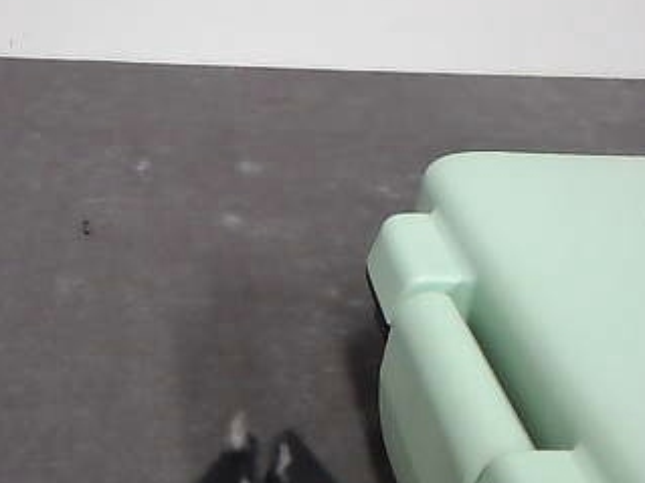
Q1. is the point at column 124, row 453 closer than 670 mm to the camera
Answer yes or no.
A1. Yes.

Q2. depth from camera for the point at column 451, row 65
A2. ~75.0 cm.

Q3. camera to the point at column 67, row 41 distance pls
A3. ~68.2 cm.

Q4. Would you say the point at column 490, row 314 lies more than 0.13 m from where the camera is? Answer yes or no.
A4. Yes.

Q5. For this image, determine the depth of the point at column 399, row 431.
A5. ~29.3 cm.

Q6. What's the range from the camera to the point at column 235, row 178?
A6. ~52.9 cm.

